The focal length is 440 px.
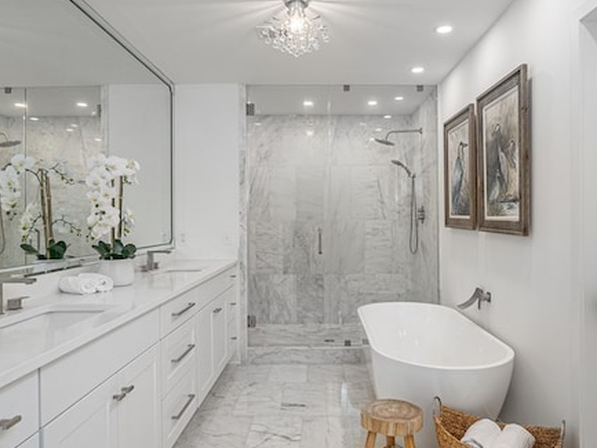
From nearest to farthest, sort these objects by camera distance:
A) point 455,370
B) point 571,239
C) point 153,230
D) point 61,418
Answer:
point 61,418, point 571,239, point 455,370, point 153,230

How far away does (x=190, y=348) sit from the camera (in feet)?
8.32

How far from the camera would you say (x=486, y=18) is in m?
2.56

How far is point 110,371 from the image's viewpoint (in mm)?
1592

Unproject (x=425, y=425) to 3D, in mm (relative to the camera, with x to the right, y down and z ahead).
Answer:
(672, 1061, 2306)

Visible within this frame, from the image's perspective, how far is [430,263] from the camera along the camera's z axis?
3.95 meters

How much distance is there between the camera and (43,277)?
7.20ft

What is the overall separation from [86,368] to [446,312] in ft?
8.64

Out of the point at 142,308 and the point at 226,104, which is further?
the point at 226,104

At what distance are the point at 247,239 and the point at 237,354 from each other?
3.39 ft

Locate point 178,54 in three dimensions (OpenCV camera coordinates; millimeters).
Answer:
(-869, -1236, 3220)

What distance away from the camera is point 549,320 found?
2003 mm

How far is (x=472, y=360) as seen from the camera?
279 centimetres

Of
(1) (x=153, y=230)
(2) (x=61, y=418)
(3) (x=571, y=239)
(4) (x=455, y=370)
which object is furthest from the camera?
(1) (x=153, y=230)

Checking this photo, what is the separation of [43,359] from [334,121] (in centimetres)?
331

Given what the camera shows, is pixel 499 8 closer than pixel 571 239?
No

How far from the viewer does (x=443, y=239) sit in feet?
12.4

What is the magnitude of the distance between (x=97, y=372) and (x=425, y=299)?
309 centimetres

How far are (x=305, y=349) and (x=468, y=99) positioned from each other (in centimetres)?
252

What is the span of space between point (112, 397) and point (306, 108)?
307cm

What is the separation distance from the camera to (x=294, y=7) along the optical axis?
2377mm

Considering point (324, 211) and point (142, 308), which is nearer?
point (142, 308)

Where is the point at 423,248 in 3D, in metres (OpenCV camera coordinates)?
(1.15, 0.23, 4.00)
